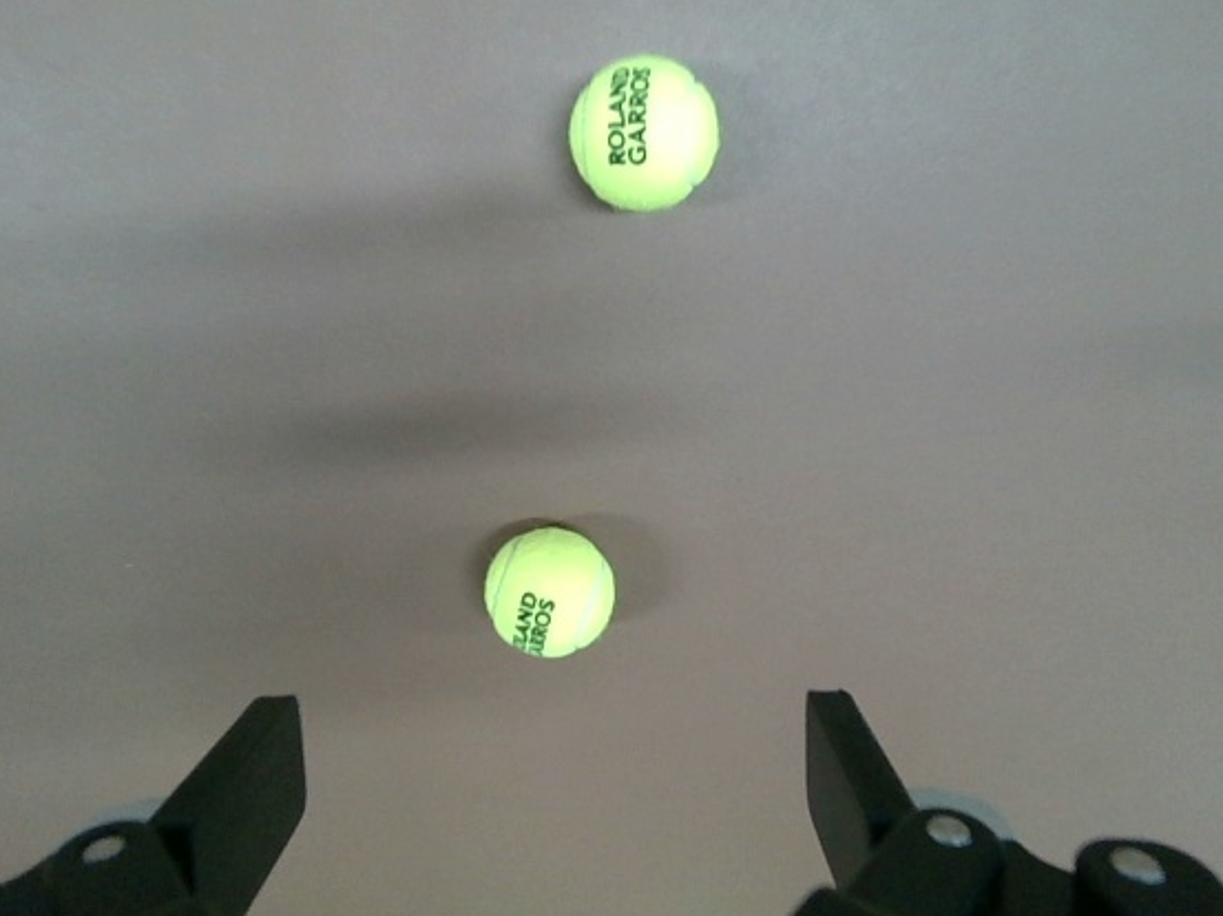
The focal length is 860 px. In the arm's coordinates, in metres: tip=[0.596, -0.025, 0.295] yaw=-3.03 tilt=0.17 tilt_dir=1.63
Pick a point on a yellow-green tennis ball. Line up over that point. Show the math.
Yellow-green tennis ball: at (642, 133)
Where the gripper would land: (589, 351)
Error right in the image ~ 0.026 m
Error up in the image ~ 0.109 m
Image right, in the arm's axes = (cos(yaw), sin(yaw)) = (cos(-3.03), sin(-3.03)) = (-0.994, -0.111)
Image up, in the arm's axes = (-sin(yaw), cos(yaw)) = (0.111, -0.994)
Move = error right * image right + error up * image up = 0.026 * (-0.994, -0.111) + 0.109 * (0.111, -0.994) = (-0.014, -0.111) m
New position = tip + move = (0.596, -0.025) + (-0.014, -0.111) = (0.582, -0.136) m
Length of the move = sqrt((-0.014)**2 + (-0.111)**2) = 0.112 m
Lined up already (within 0.02 m)? 0.112 >= 0.02, so no
